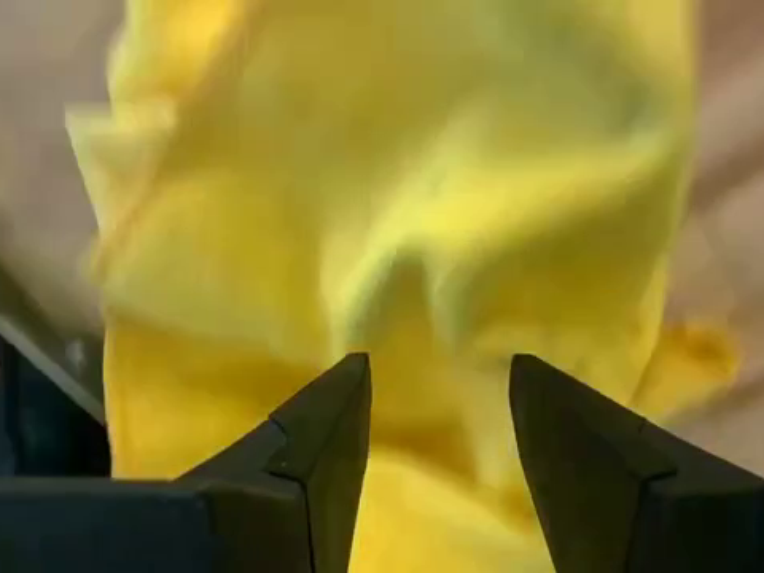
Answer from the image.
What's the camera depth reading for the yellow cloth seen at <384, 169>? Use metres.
approximately 0.208 m
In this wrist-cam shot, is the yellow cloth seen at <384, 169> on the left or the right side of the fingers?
left
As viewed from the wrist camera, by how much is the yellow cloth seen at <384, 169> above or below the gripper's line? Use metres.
up by 0.030 m
